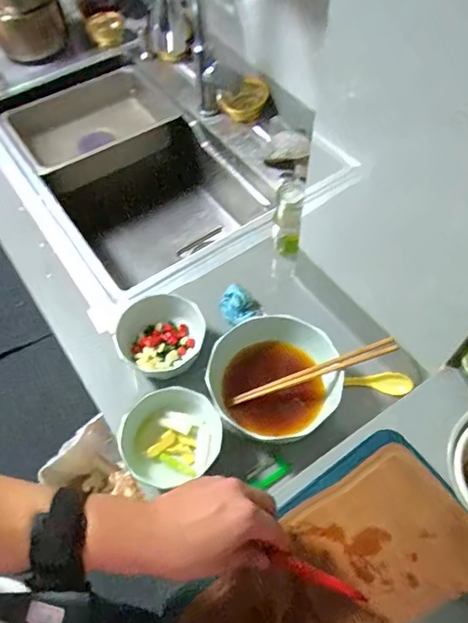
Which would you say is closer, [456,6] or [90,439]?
[90,439]

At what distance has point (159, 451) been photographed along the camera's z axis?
0.614 metres

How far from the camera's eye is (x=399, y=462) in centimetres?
49.0

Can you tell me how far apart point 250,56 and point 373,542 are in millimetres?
911

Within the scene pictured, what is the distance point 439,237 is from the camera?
1.190 meters

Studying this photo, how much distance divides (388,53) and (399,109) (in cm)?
13.0

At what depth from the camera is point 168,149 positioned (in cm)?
113.1

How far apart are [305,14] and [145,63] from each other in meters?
0.466

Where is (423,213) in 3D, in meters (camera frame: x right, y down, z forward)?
(0.469, -0.244, 1.178)

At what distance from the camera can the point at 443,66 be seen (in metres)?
0.958

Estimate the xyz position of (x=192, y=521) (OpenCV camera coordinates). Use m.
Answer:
(-0.032, 0.160, 0.358)

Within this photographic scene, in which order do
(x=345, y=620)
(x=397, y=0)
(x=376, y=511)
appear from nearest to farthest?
(x=345, y=620) → (x=376, y=511) → (x=397, y=0)

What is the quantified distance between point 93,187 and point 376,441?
939mm

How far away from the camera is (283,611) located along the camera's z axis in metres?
0.427

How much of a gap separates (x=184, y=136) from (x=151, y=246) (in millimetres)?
268

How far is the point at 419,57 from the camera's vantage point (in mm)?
945

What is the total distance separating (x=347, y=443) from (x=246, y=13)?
2.745 ft

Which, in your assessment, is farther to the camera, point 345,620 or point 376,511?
point 376,511

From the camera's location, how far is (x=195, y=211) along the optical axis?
3.680 feet

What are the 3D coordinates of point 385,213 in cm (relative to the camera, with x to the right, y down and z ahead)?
(38.1, -24.8, 119.8)

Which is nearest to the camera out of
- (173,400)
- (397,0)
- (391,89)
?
(173,400)

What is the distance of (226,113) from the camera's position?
1.008 metres

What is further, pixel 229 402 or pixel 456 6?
pixel 456 6
